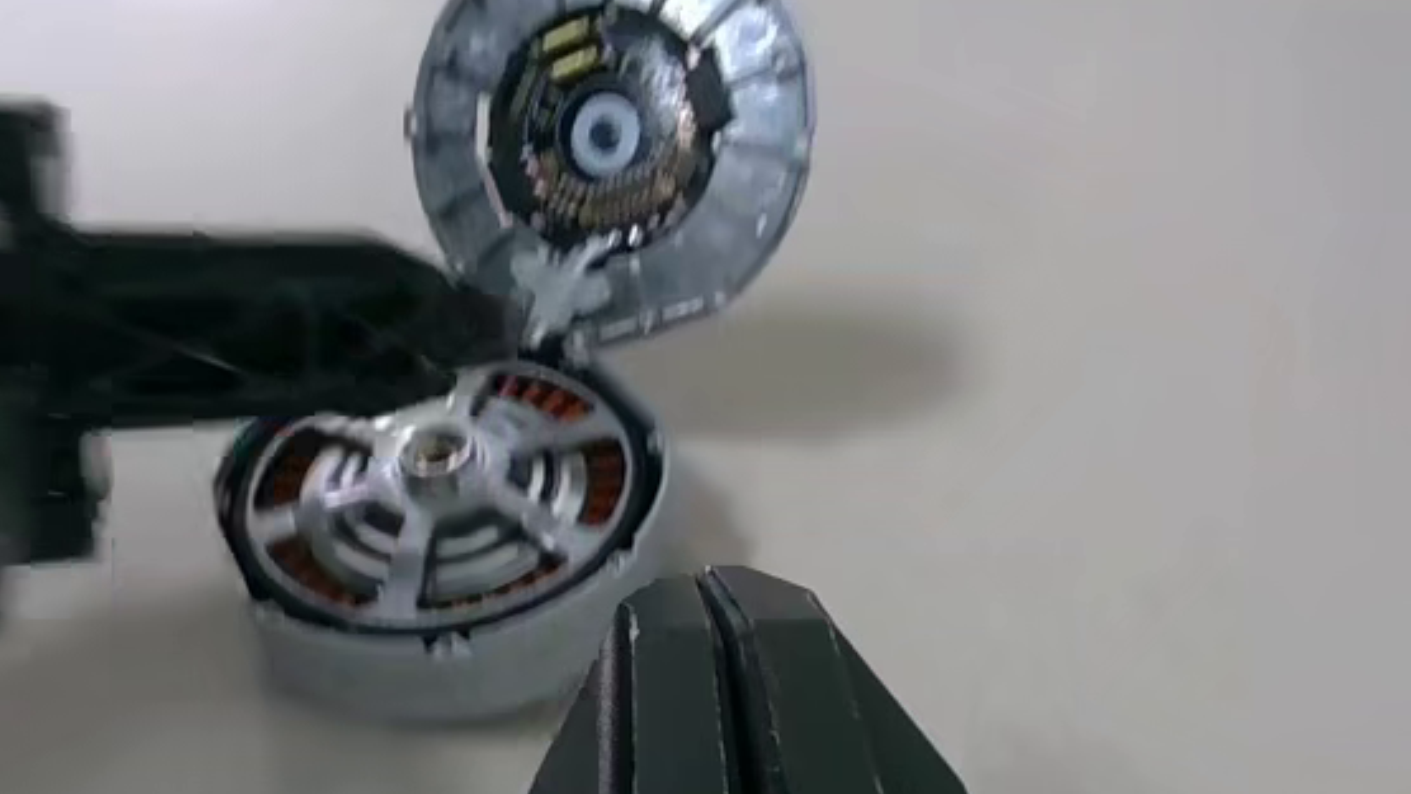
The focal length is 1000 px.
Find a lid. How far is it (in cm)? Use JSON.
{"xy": [612, 110], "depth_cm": 22.5}
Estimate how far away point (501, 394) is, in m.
0.224
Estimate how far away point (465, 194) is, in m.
0.234
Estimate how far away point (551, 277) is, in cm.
23.3
